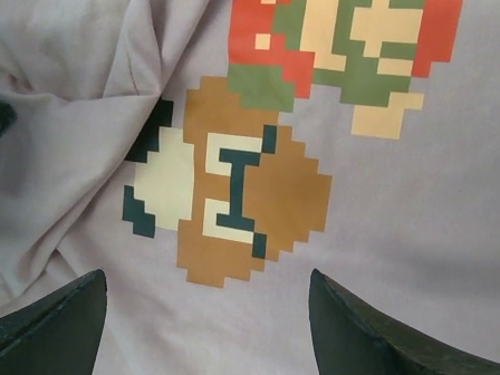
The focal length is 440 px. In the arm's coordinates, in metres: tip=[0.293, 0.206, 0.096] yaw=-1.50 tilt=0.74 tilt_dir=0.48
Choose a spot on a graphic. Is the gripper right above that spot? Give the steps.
Graphic: pixel (359, 29)
Spot straight below the gripper: (267, 233)
Offset right in the picture ≈ 0.040 m
Offset up in the picture ≈ 0.095 m
Picture right, in the arm's axes = (cos(yaw), sin(yaw)) = (cos(-1.50), sin(-1.50)) = (0.071, -0.997)
Picture up, in the arm's axes = (-sin(yaw), cos(yaw)) = (0.997, 0.071)
Move = offset right * picture right + offset up * picture up = 0.040 * (0.071, -0.997) + 0.095 * (0.997, 0.071) = (0.098, -0.033) m
Goal = tip + move = (0.293, 0.206) + (0.098, -0.033) = (0.391, 0.173) m
Length of the move = sqrt(0.098^2 + (-0.033)^2) = 0.103 m
Lined up (within 0.02 m)? 0.103 >= 0.02, so no
